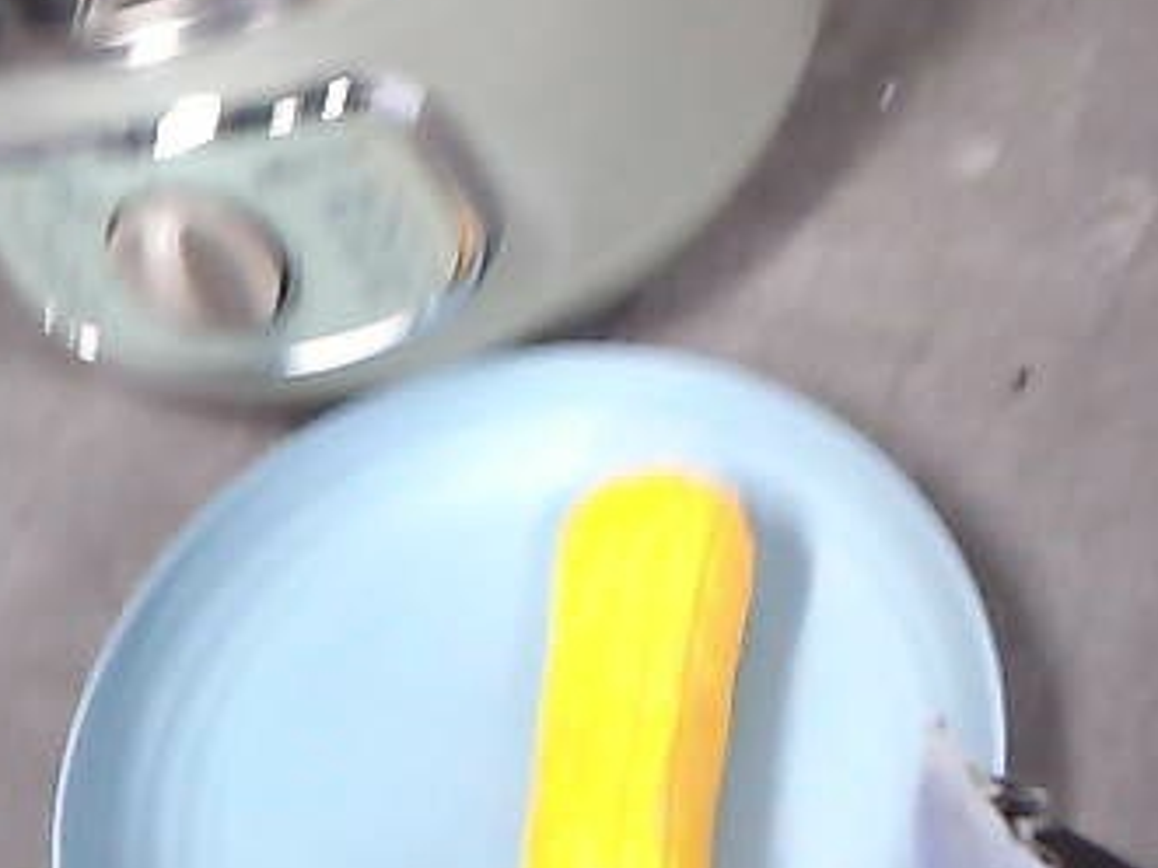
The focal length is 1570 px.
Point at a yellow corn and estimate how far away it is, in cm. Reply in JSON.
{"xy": [655, 554], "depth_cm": 31.9}
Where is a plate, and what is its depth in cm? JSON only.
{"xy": [299, 768], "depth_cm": 35.9}
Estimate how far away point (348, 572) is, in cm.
38.6
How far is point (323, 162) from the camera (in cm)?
32.7
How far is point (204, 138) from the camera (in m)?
0.324
